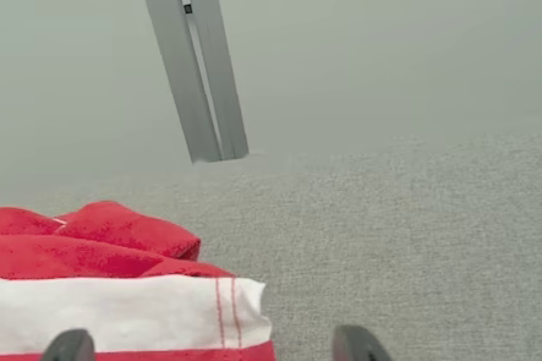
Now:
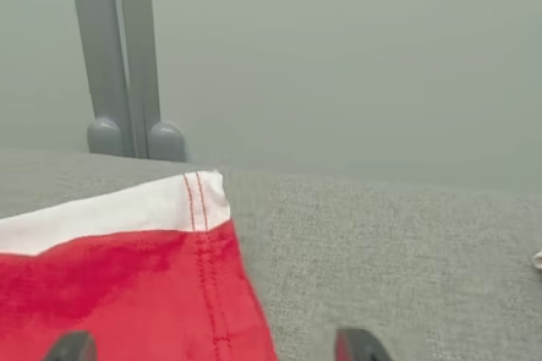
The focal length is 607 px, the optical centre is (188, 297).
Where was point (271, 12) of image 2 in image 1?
[331, 40]
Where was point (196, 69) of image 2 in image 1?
[275, 102]
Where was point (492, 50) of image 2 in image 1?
[531, 26]
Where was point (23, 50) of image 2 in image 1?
[127, 120]
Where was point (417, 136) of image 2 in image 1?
[482, 116]
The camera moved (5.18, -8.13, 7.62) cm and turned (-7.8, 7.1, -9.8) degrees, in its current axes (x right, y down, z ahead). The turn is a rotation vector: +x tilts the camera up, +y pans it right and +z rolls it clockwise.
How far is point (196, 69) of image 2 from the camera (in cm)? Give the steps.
Match in image 1: (275, 102)
Lens distortion: small
With the camera's turn undone = (275, 102) rotated by (7.8, -7.1, 9.8) degrees = (242, 22)
Shift in y = 22 - 69 = -47 px
Pixels from centre = 22 - 297 = -275 px
Depth = (focal length * move down - pixels from centre * move ahead) / shift = (607 * (-8.13) - (-275) * 7.62) / (-47) = (-4934.91 - (-2095.5)) / (-47) = -2839.41 / (-47) = 60.4 cm
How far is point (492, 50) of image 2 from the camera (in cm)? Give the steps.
Match in image 1: (531, 26)
Lens distortion: too large to triangulate
Depth ~ 52.2 cm
